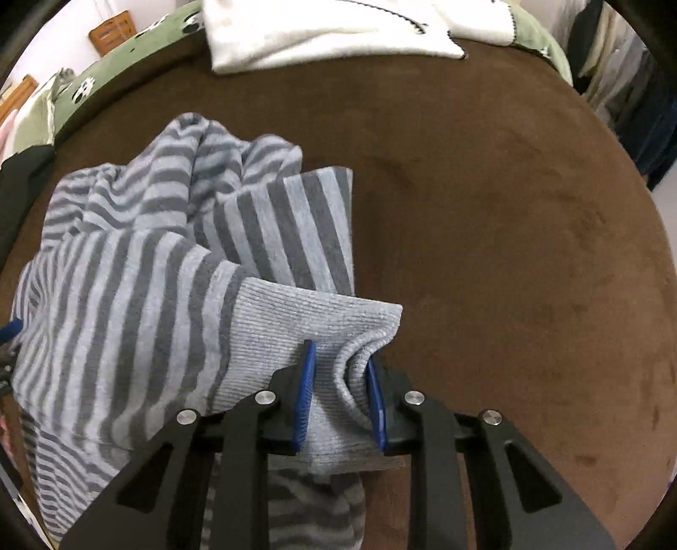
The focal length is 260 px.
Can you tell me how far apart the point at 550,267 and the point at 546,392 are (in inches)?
3.48

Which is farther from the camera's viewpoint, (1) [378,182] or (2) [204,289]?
(1) [378,182]

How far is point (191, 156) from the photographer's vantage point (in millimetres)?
146

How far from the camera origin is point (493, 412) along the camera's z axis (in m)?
0.06

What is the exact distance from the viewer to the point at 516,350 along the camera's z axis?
0.423 feet

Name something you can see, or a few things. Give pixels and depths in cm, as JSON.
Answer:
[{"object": "bare brown cover", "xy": [507, 211], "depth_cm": 15.7}, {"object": "sweater", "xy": [126, 275], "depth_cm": 10.2}]

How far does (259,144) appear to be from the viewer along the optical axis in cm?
16.2

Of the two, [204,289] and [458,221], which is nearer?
[204,289]

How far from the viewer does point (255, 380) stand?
102 millimetres

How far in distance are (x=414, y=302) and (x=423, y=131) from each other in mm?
146

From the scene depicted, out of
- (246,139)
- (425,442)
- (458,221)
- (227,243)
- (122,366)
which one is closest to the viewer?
(425,442)

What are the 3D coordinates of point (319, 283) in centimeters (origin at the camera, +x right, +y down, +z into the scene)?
(-0.9, 0.1, 12.9)

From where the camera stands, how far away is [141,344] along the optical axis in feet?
0.33

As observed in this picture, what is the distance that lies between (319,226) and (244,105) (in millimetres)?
207

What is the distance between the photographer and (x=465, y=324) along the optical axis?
13.8 centimetres

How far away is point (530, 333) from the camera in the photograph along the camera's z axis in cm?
13.1

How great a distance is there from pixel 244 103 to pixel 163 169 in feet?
0.50

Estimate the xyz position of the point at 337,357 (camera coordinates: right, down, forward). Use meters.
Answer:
(0.000, 0.031, 0.103)
